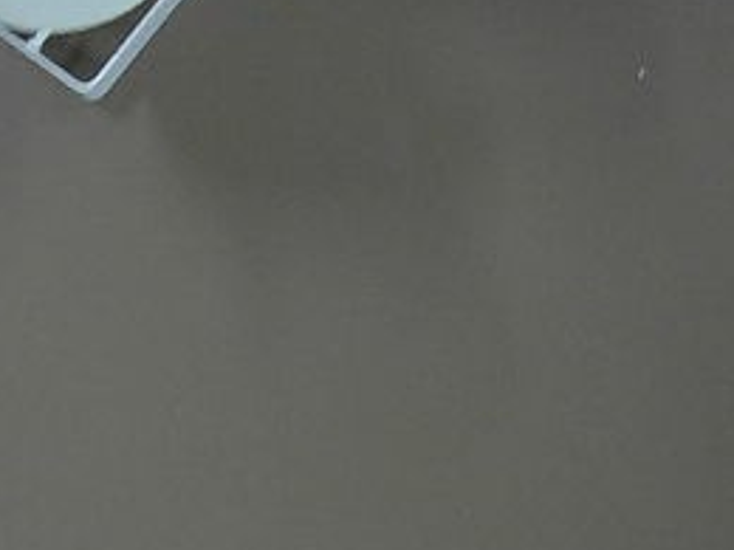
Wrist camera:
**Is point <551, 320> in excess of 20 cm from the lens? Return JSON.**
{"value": true}

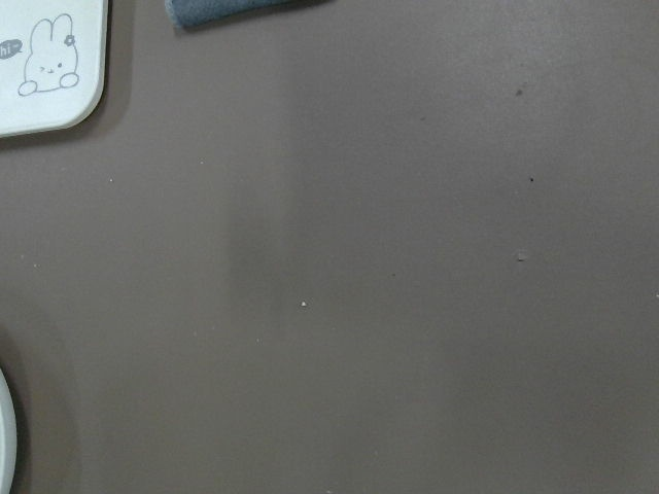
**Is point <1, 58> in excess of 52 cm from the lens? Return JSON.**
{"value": false}

